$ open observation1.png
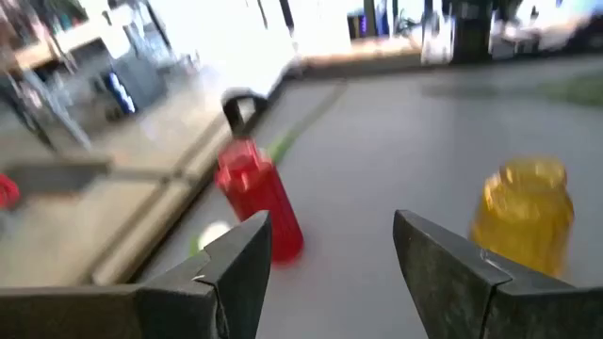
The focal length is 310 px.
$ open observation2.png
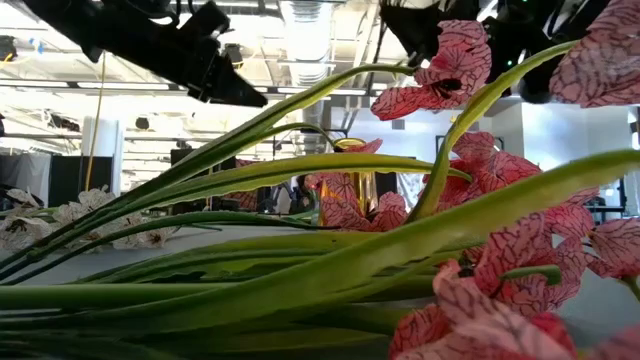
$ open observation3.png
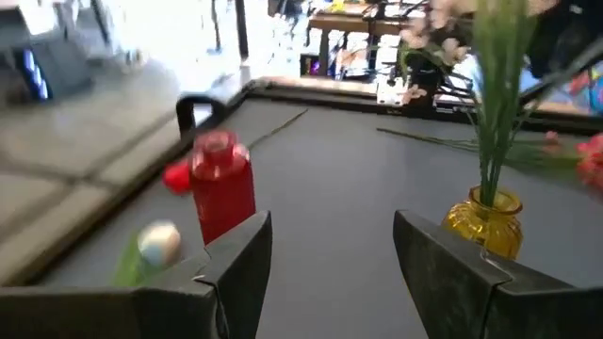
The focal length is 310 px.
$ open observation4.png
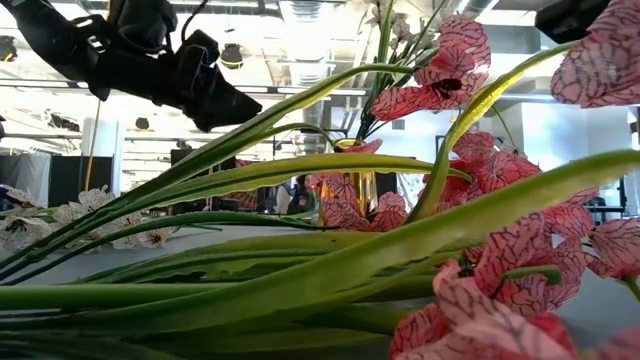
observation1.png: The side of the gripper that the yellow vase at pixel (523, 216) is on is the right.
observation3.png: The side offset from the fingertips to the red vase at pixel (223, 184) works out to 74 mm left.
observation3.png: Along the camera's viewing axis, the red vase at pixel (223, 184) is 241 mm out.
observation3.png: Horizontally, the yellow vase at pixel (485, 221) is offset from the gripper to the right.
